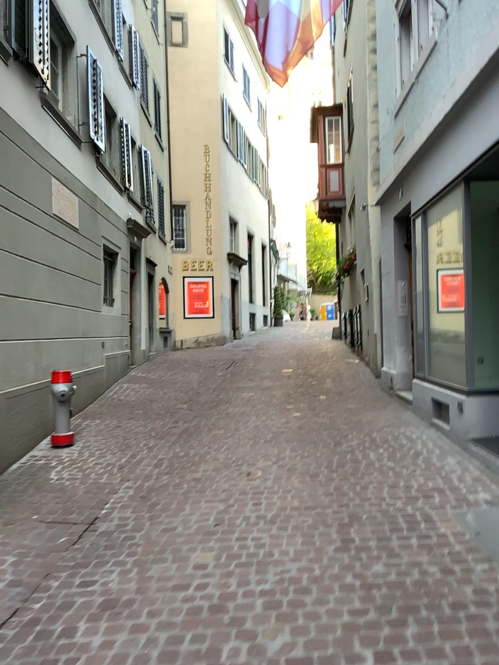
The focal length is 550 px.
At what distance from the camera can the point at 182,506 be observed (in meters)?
3.80

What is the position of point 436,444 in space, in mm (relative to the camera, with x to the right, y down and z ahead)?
(1690, 1069, 4926)

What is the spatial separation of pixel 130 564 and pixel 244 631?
0.96 meters

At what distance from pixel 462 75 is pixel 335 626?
3.85 meters

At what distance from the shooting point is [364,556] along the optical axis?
2.87 meters

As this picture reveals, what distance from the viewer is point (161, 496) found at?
13.2 feet

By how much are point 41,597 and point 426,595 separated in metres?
1.88

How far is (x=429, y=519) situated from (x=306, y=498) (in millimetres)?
834

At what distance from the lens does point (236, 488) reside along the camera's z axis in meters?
4.09

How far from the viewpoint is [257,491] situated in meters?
4.00

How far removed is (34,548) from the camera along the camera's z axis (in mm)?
3309

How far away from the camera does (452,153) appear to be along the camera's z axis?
16.0 ft

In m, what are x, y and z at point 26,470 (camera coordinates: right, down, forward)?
(-1.91, 1.25, 4.72)

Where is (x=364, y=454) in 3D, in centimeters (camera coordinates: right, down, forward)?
(99, 111, 469)

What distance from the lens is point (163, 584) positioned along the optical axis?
278 centimetres

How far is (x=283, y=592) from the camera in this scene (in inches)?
102
